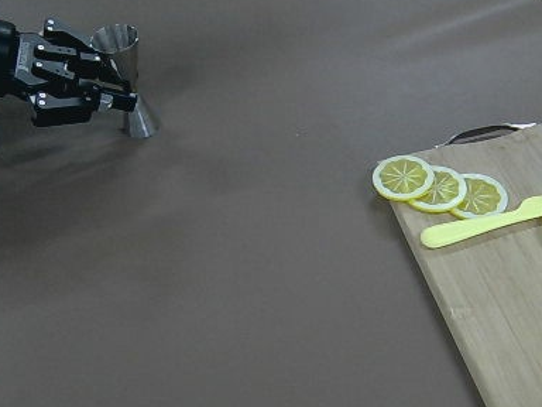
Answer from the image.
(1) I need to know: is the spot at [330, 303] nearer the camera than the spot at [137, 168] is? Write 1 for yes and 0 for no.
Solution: 1
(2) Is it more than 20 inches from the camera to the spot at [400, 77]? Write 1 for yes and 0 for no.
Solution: 1
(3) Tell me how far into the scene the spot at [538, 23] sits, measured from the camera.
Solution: Looks like 31.8 inches.
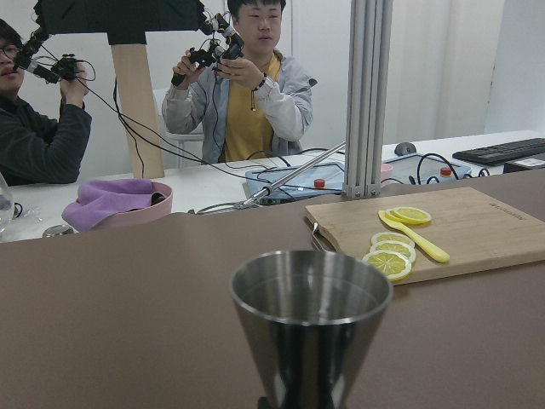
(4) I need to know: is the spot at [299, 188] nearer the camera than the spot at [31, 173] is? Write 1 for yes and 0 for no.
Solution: 1
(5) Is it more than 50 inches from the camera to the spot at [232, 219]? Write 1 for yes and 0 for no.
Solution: 0
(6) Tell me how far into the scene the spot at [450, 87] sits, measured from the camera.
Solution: Looks like 98.8 inches.
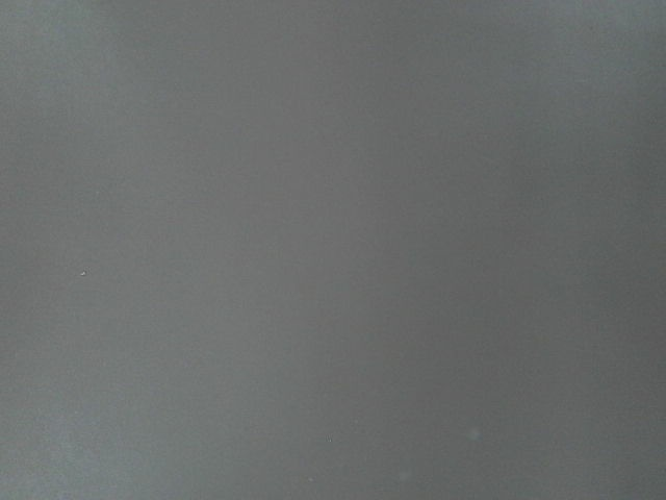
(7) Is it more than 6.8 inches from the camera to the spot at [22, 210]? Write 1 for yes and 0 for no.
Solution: 1
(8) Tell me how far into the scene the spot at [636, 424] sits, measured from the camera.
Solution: Looks like 15.8 inches.
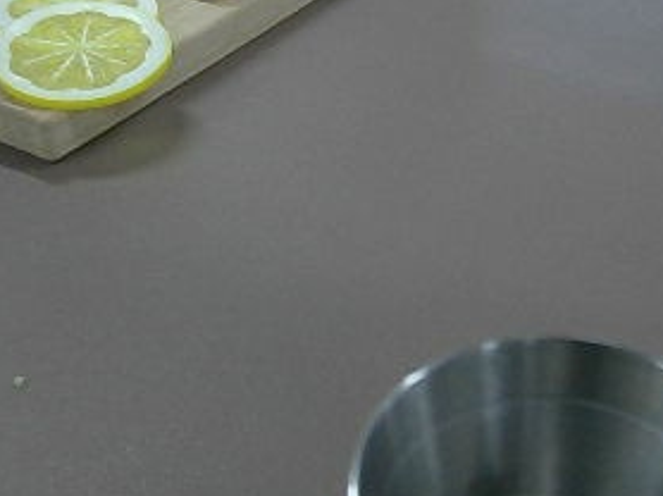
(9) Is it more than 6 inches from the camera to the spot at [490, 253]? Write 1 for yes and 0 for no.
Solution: 1
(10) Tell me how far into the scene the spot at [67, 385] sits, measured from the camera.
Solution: Looks like 11.7 inches.
